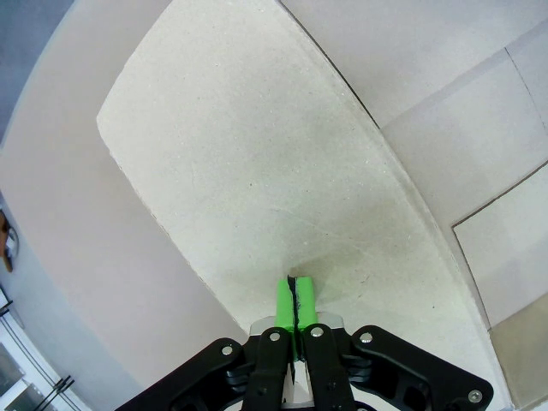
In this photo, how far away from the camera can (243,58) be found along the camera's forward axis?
4.84 inches

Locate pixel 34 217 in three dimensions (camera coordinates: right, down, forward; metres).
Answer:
(-0.332, 0.010, 0.344)

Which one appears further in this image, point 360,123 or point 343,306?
point 343,306

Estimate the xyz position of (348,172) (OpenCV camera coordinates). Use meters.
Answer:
(0.032, -0.016, 0.127)

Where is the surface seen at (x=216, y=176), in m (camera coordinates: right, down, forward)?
(-0.028, -0.017, 0.155)

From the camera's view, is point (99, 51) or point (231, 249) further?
point (99, 51)

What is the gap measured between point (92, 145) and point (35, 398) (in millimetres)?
3608

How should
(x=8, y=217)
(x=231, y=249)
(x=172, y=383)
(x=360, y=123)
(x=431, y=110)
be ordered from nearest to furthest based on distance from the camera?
(x=172, y=383)
(x=360, y=123)
(x=231, y=249)
(x=431, y=110)
(x=8, y=217)

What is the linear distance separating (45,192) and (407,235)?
397 mm

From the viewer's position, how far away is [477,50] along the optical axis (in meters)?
0.165

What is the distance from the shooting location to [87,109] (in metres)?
0.262

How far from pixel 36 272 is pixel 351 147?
2.640 meters

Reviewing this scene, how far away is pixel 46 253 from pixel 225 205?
0.369 m

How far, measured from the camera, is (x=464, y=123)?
186 millimetres

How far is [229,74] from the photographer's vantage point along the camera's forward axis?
129 millimetres

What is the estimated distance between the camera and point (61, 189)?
30.9 centimetres

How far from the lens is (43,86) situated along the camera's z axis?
269 mm

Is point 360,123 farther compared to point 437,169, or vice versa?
point 437,169

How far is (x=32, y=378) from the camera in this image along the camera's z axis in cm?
220.8

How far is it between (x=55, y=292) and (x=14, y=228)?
616 millimetres

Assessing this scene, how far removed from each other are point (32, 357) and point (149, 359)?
3.420m

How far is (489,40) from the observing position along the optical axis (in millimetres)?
159

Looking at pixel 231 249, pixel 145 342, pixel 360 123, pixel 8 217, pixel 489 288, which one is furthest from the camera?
pixel 8 217
